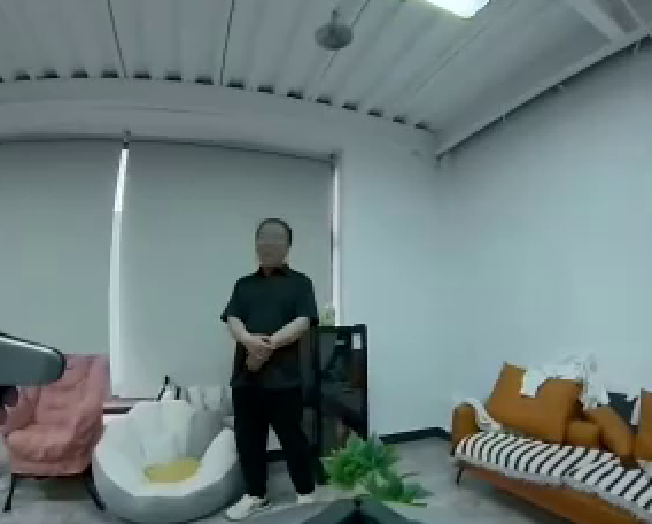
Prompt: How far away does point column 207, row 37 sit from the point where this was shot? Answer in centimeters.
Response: approximately 213.9 cm

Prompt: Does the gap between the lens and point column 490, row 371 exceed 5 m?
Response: no

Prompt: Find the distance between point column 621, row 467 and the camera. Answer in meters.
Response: approximately 1.056 m

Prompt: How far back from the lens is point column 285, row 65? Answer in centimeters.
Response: approximately 245.5 cm

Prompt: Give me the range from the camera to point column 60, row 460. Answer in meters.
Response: approximately 1.510 m

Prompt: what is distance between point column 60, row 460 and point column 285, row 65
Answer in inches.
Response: approximately 115.6 in

